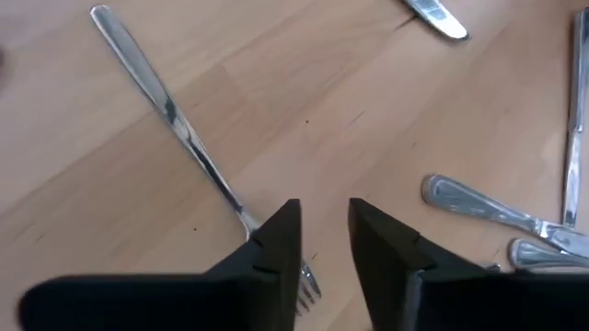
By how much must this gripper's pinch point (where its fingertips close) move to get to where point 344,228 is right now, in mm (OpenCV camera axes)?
(18, 17, 57)

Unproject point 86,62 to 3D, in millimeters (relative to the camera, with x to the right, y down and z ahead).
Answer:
(-88, -44, 126)

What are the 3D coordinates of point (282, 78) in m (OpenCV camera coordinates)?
(-0.006, -0.046, 0.159)

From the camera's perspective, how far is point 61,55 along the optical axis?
0.123 meters

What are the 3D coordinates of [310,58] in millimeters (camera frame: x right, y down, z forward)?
(9, -59, 166)

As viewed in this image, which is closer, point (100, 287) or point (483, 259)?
point (100, 287)

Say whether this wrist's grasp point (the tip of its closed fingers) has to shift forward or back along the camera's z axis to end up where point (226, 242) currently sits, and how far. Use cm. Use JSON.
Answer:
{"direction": "forward", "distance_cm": 3.3}

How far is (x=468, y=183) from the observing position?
0.204 m

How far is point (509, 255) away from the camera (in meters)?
0.214

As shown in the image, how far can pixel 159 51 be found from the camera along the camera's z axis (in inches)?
5.39

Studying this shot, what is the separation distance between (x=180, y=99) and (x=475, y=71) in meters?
0.202

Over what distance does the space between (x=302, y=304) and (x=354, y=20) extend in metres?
0.164

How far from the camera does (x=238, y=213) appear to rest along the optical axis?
0.476 ft

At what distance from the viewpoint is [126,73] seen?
13.1cm

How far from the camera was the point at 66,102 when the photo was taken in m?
0.122

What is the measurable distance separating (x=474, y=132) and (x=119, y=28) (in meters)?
0.222

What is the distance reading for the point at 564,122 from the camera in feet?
0.820

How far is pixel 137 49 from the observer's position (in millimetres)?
133

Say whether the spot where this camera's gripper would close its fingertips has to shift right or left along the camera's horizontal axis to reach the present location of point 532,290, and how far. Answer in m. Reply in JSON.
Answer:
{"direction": "right", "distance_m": 0.017}

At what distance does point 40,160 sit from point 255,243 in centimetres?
10.5

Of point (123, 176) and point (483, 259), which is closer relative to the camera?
point (123, 176)

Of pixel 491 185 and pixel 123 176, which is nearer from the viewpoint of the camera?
pixel 123 176

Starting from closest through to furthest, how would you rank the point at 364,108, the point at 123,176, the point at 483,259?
the point at 123,176 → the point at 364,108 → the point at 483,259

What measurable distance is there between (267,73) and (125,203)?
91mm

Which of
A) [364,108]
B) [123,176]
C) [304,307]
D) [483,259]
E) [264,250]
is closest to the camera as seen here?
[264,250]

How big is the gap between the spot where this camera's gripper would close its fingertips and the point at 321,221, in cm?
5.4

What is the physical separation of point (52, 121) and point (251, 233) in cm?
9.6
